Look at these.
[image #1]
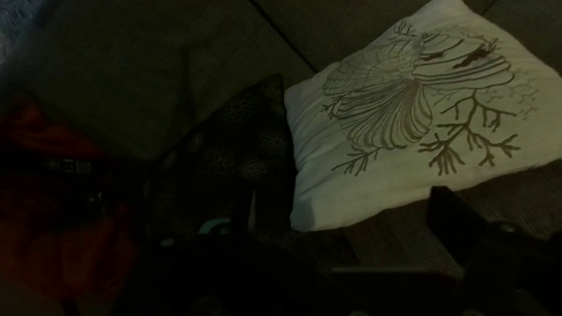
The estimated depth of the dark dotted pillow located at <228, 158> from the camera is 622 mm.
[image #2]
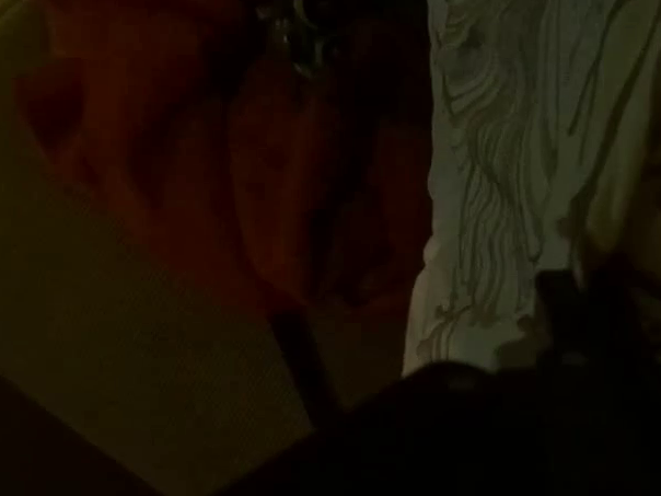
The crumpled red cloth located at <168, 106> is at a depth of 690 mm.
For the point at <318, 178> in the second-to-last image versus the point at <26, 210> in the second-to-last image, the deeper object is the point at <26, 210> in the second-to-last image.
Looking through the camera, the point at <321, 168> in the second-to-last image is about 444 mm away.
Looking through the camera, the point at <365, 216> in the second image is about 669 mm away.
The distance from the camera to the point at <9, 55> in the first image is 694 mm.
